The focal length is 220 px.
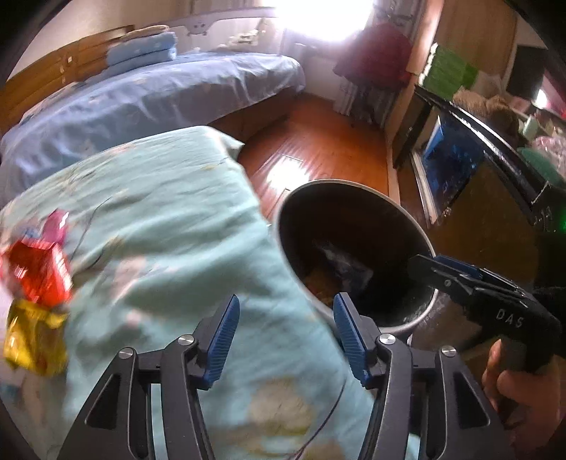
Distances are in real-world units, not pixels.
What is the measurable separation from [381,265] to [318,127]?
4.950 feet

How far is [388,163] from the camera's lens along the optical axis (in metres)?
1.280

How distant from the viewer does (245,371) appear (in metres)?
0.108

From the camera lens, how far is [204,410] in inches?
3.49

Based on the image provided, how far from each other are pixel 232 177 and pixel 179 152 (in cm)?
8.8

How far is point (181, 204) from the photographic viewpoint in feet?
0.576

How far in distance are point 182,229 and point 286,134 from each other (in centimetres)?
135.4

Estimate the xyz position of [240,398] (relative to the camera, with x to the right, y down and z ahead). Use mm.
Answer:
(-26, 87, 97)

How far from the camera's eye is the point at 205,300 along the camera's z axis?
5.12 inches

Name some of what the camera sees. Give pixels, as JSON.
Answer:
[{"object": "yellow foil wrapper", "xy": [34, 340]}, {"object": "red foil wrapper", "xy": [39, 272]}, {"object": "pink wrapper", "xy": [57, 221]}]

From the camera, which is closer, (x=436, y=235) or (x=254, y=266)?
(x=254, y=266)

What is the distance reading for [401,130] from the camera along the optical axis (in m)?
1.087

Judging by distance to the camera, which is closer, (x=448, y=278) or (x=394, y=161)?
(x=448, y=278)

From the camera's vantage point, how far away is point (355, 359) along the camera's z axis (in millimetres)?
78

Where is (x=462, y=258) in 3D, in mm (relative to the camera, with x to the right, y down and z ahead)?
(344, 31, 322)

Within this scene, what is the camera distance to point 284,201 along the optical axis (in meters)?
0.221

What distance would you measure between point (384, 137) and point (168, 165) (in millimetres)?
2016

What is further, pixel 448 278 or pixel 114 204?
pixel 114 204
